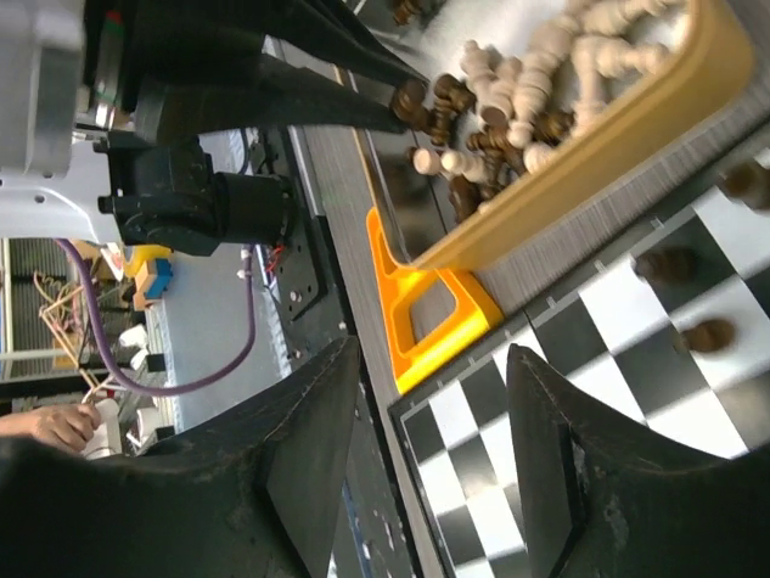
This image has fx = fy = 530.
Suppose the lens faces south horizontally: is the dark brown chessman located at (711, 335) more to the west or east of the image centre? West.
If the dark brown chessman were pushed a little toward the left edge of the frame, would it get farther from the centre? No.
